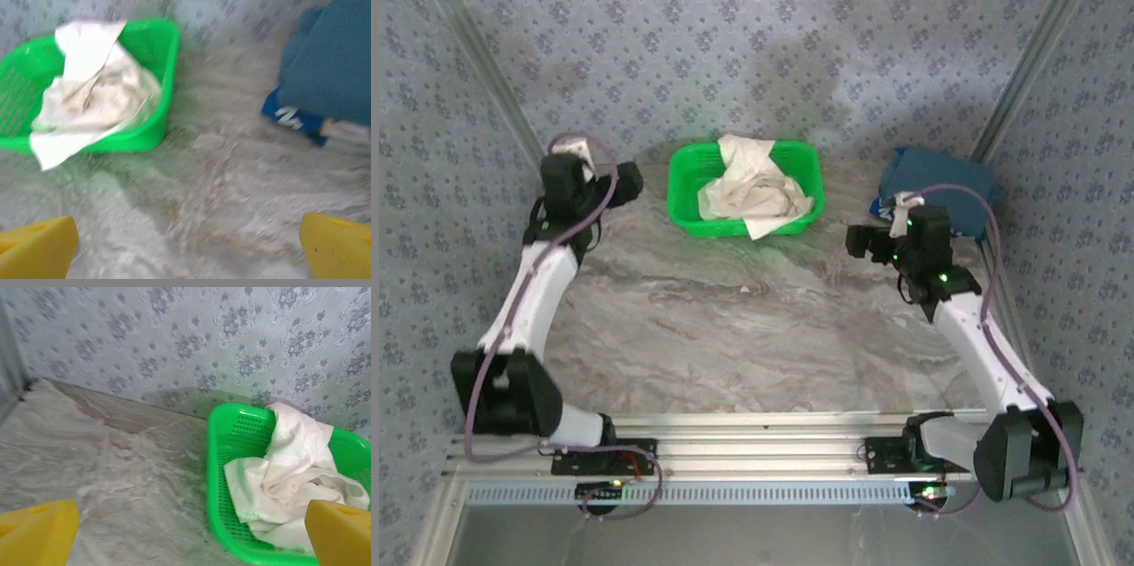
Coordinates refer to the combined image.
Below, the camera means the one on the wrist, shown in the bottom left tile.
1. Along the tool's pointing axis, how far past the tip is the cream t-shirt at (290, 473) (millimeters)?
274 millimeters.
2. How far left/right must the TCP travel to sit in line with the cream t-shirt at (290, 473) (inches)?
Right by 7.2 inches.
